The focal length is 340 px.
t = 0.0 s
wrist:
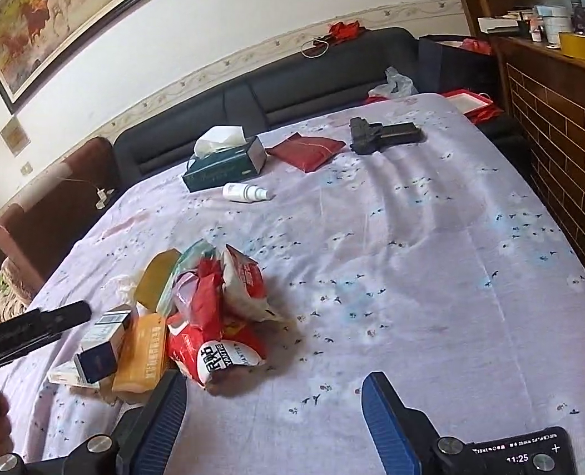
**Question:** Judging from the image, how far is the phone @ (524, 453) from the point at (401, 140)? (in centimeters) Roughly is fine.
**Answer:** ~47 centimetres

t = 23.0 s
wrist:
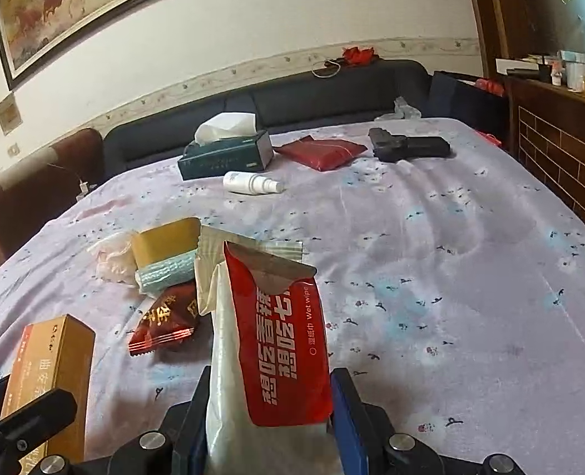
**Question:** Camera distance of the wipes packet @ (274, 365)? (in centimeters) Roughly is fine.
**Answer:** ~10 centimetres

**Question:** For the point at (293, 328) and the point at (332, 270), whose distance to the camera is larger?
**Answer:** the point at (332, 270)

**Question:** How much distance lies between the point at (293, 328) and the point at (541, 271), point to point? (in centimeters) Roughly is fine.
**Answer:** ~22 centimetres

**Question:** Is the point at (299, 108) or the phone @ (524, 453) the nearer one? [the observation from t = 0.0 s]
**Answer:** the phone @ (524, 453)

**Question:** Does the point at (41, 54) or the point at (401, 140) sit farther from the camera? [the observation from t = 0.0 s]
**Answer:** the point at (41, 54)

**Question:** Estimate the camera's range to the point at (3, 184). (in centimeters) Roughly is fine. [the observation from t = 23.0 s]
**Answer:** ~122 centimetres

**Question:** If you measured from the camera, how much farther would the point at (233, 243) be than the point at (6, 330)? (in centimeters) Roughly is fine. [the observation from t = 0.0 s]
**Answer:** ~28 centimetres

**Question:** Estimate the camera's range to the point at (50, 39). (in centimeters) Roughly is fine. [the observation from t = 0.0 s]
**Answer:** ~158 centimetres

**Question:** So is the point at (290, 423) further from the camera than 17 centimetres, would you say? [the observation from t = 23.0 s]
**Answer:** no

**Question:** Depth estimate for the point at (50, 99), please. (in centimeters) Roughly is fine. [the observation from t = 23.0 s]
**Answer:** ~185 centimetres

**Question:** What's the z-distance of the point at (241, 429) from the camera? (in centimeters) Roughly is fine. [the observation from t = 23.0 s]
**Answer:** ~8 centimetres

